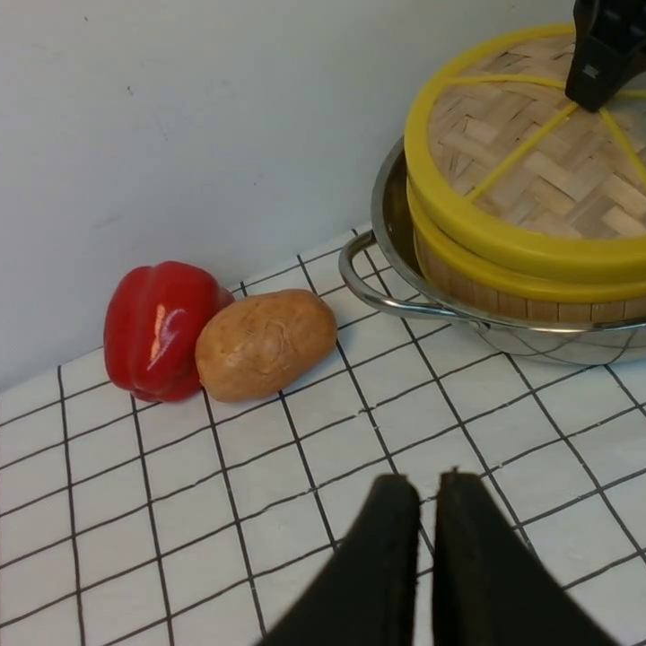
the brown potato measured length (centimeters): 9
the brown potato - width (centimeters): 6
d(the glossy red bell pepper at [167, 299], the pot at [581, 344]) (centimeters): 25
